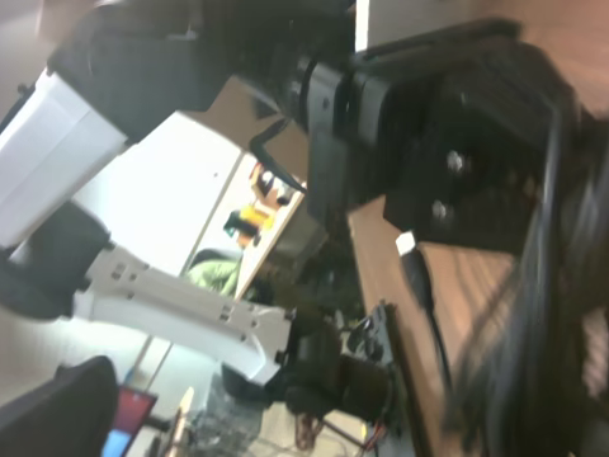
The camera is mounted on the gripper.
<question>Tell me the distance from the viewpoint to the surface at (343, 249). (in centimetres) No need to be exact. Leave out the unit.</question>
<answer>235</answer>
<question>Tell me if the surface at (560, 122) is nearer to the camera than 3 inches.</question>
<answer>No</answer>
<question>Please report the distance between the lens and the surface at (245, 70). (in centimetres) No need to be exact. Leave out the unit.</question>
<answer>20</answer>
